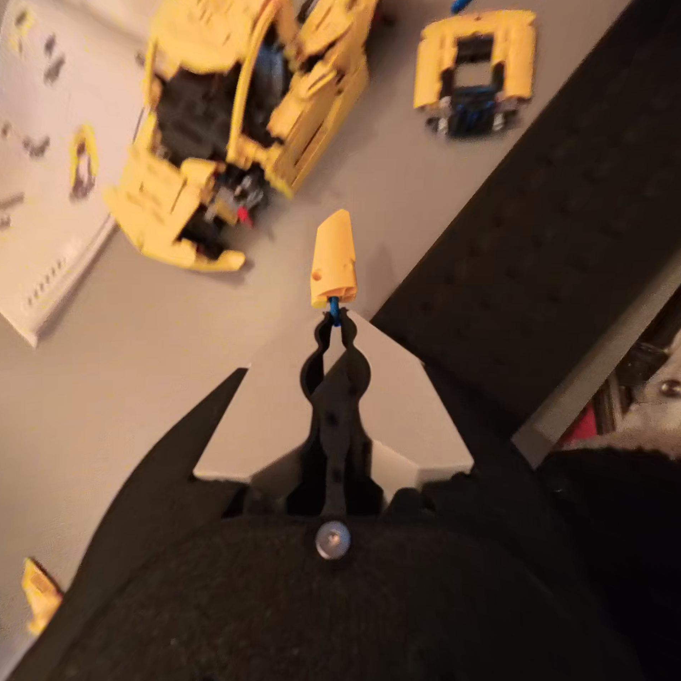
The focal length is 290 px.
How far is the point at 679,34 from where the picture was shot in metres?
0.150

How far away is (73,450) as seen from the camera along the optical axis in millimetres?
232

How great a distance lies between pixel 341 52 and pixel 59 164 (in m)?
0.265

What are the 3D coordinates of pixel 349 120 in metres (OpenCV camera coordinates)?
(0.007, -0.161, 0.209)

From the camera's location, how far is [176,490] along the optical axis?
0.061 meters

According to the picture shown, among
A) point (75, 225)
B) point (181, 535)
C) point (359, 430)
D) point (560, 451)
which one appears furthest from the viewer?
point (75, 225)

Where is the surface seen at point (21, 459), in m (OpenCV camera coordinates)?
(-0.267, 0.100, 0.241)

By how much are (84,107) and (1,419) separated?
273 mm

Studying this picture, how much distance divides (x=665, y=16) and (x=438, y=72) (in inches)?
4.56

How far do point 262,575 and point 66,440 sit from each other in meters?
0.286

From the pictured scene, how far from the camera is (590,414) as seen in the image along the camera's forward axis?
171mm

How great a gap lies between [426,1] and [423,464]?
1.007 ft

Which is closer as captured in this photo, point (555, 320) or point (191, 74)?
point (555, 320)

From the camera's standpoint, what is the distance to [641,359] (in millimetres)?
164

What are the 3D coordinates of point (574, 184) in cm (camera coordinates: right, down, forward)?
(12.6, -8.4, 15.4)

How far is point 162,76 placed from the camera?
0.635ft

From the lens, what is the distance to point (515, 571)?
0.151ft

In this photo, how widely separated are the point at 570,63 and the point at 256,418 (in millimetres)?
278

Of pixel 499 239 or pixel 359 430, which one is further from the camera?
pixel 499 239

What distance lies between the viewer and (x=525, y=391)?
0.147 m

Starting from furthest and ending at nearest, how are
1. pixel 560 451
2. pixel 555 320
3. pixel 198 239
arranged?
pixel 198 239, pixel 560 451, pixel 555 320

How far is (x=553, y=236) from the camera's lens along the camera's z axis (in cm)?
15.3

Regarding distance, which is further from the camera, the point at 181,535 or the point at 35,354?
the point at 35,354
